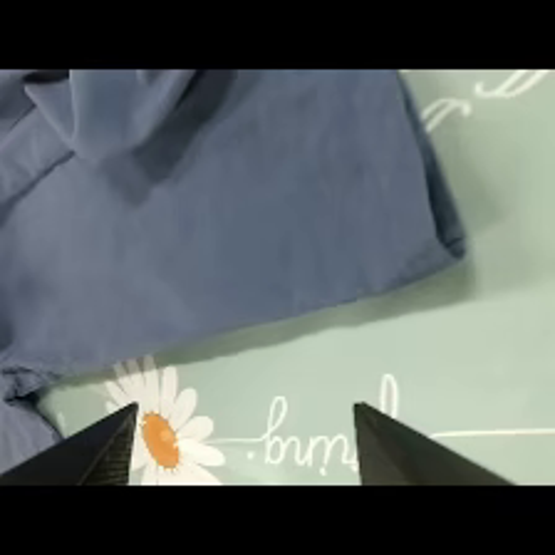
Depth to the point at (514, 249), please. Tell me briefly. 7.8 inches from the camera.
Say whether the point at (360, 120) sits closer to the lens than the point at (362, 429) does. no
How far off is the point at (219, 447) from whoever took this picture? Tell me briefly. The depth is 13.5 inches.
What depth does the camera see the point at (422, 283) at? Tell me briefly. The depth is 8.9 inches.
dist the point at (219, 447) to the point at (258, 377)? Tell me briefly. About 2.5 inches.
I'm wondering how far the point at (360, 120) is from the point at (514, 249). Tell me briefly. Somewhere around 3.0 inches.
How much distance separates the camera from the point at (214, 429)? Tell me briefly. Estimated at 13.4 inches.
